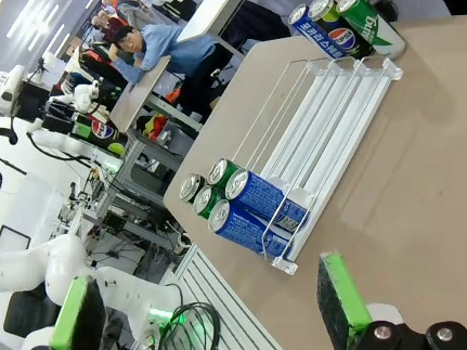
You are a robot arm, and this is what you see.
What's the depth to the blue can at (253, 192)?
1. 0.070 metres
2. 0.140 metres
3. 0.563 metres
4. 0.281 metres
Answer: 3. 0.563 metres
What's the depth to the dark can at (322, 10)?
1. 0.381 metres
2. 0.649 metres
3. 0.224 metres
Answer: 2. 0.649 metres
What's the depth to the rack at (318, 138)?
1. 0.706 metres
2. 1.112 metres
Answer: 1. 0.706 metres
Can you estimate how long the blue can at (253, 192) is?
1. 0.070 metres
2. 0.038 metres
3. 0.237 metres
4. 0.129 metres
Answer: 4. 0.129 metres
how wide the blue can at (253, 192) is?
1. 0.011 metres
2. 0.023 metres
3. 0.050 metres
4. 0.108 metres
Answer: 3. 0.050 metres
